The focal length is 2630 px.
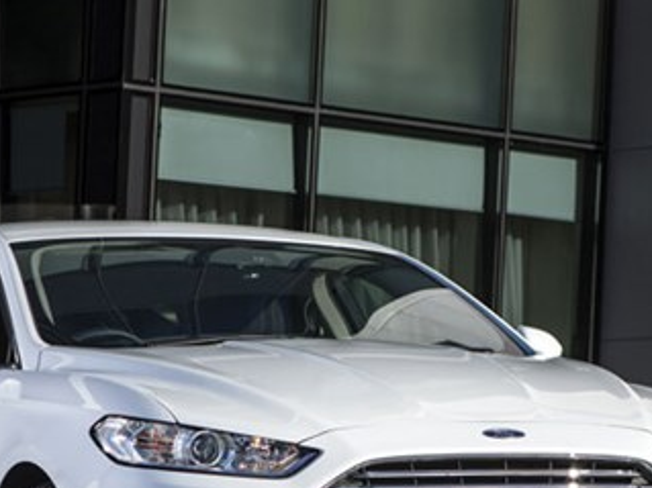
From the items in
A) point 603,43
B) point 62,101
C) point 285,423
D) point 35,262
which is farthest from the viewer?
point 603,43

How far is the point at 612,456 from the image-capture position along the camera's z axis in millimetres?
7943

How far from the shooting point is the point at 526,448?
780 cm

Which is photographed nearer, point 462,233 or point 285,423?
point 285,423

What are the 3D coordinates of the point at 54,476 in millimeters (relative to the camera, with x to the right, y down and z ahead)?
(-809, 693, 7814)

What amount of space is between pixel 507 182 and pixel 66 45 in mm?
4323

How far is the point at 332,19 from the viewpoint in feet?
61.6

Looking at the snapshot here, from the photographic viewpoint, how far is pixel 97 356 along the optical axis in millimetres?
8151

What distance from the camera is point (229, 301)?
894 centimetres

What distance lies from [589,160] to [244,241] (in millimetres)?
11974

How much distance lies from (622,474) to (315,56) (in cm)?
1088

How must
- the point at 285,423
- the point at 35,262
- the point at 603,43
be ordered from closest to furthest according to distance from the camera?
the point at 285,423
the point at 35,262
the point at 603,43

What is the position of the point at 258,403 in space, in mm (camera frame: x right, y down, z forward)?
(-196, 464, 7663)

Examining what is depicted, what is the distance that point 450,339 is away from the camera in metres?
9.40

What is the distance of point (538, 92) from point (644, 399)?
40.1 feet

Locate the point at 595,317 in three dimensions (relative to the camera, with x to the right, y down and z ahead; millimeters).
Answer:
(2157, 588, 21073)

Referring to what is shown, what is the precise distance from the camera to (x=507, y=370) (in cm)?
846

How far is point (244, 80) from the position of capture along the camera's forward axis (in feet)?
59.3

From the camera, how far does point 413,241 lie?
771 inches

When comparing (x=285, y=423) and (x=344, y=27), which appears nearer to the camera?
(x=285, y=423)

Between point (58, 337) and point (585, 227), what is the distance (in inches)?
506

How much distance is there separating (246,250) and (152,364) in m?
1.41
